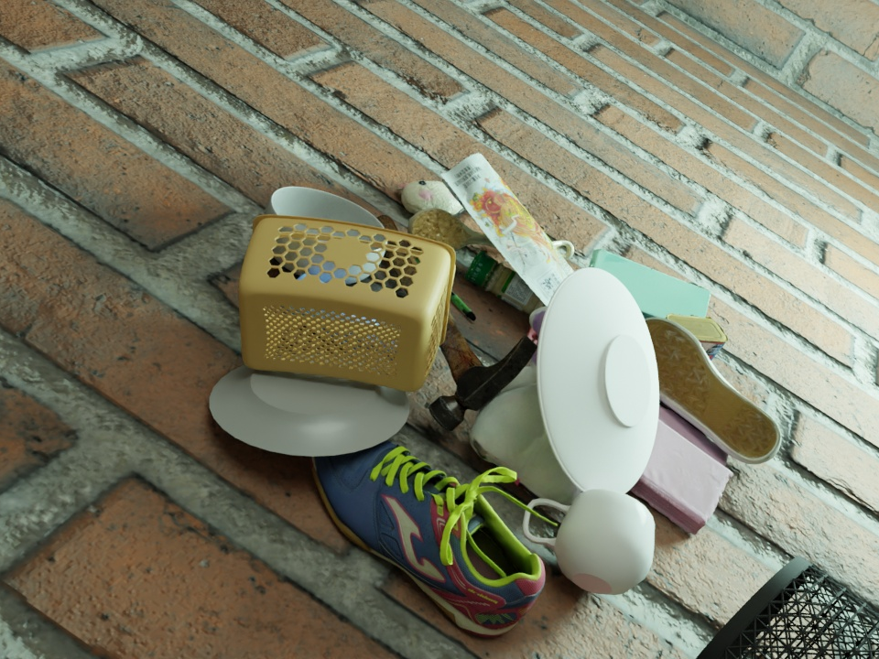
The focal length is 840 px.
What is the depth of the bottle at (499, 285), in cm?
104.7
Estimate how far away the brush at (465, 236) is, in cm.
110.4
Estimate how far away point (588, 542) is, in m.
0.724
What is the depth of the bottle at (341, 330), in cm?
85.8
